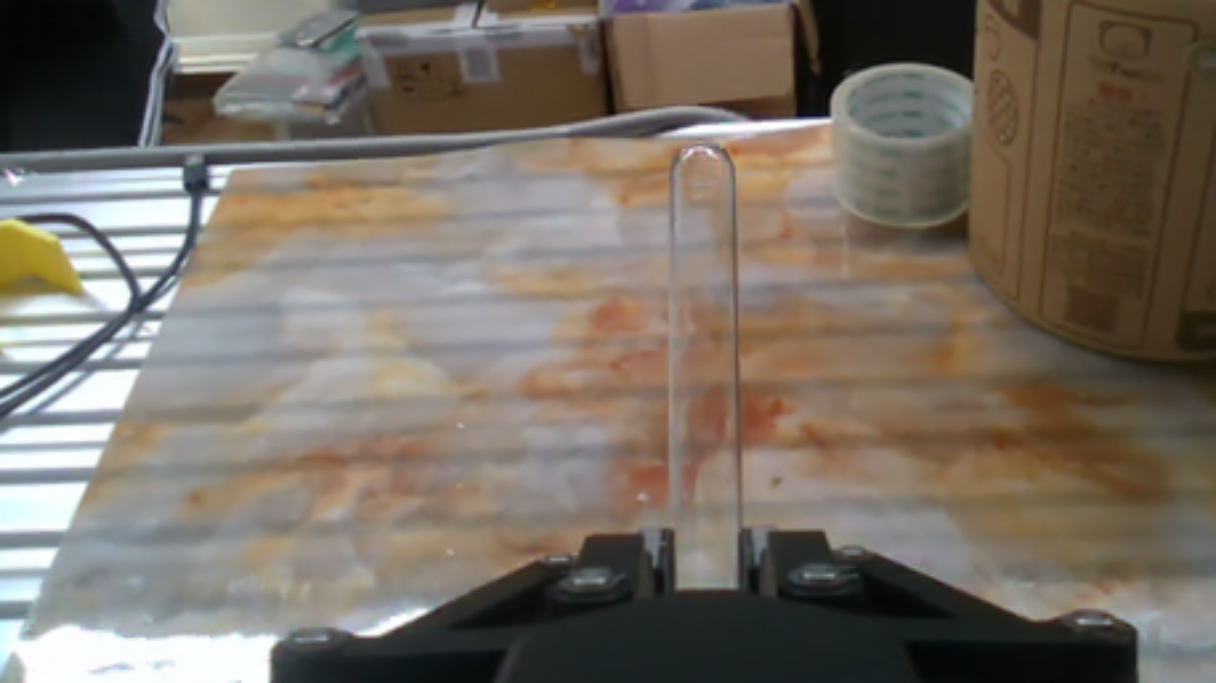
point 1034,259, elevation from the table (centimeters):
4.7
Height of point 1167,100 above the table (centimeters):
16.7
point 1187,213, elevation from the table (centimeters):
10.3
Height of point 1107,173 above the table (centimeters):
12.0
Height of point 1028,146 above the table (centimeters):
11.7
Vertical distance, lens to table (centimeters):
46.5
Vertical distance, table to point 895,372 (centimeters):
0.0
